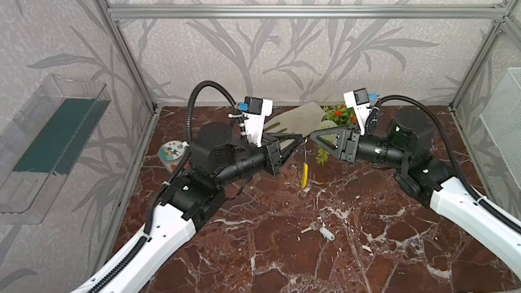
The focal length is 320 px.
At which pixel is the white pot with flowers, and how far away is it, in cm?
(336, 116), 99.6 cm
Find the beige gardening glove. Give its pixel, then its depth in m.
(302, 119), 1.195 m
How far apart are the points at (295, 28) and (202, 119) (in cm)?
47.7
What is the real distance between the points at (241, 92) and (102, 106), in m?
0.55
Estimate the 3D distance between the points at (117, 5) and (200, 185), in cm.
73.3
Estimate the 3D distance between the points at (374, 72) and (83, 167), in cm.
98.9
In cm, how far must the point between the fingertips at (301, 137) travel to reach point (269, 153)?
10.9
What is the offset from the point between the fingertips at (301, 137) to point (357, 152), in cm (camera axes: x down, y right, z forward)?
2.9, 11.2, -2.8
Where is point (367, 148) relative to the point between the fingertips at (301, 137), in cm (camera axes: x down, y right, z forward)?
2.1, 12.9, -3.6
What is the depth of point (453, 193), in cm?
53.1
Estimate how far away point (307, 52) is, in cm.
111.8
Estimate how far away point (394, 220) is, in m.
0.94
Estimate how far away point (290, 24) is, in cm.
103.5
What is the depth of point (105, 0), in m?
0.94
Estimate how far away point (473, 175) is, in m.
1.05
